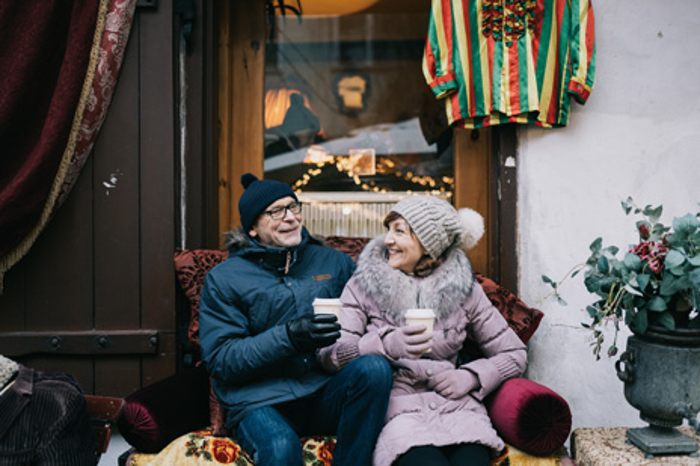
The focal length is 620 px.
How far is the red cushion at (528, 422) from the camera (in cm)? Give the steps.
Edges: (488, 414), (571, 414)
Real size ≈ 29.2 cm
Size in the image = 571 - 488 = 83 px
Depth = focal length · real size / size in the image = 620 · 29.2 / 83 = 218.1 cm
